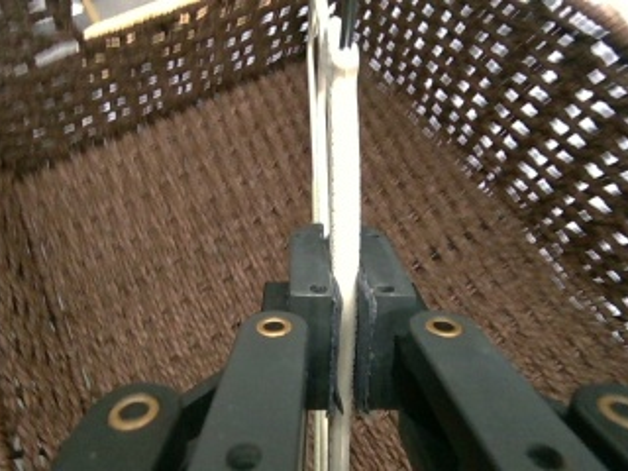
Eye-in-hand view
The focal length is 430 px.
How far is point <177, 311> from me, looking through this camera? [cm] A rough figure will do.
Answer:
about 23 centimetres
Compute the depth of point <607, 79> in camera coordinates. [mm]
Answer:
about 170 millimetres
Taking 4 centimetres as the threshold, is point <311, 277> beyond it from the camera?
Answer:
yes
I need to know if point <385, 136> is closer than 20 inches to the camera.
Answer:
yes
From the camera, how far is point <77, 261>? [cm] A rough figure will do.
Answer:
about 24 centimetres
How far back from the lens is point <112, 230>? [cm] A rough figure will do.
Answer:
about 25 centimetres
